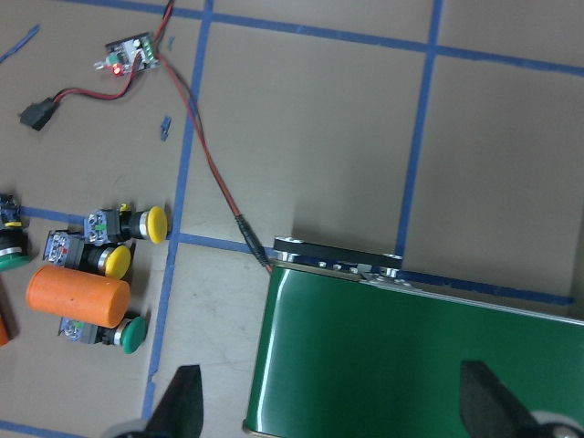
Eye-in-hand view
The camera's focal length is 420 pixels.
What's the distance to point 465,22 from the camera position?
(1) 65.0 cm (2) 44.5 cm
2
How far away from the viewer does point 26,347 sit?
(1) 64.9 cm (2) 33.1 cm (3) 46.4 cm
3
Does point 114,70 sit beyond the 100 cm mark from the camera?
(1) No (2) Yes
1
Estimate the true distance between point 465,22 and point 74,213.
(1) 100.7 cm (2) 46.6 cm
2
